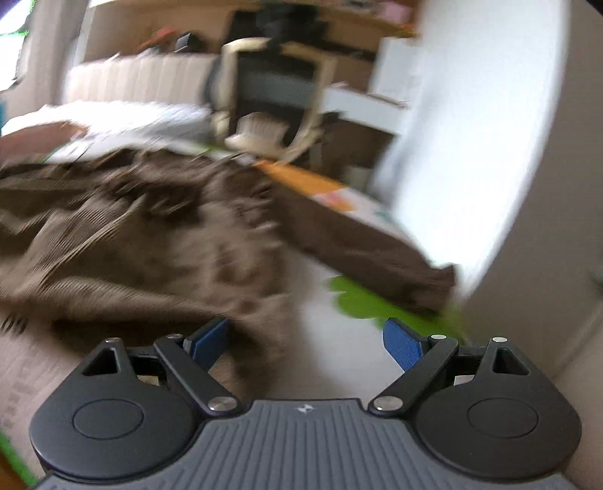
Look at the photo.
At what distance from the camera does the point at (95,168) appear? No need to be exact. 33 centimetres
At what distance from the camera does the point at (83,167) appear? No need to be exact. 31 centimetres
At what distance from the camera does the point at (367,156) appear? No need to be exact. 192 centimetres
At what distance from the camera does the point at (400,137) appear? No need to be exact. 138 centimetres
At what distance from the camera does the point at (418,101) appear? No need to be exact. 117 centimetres
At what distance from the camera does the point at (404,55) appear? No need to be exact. 127 centimetres
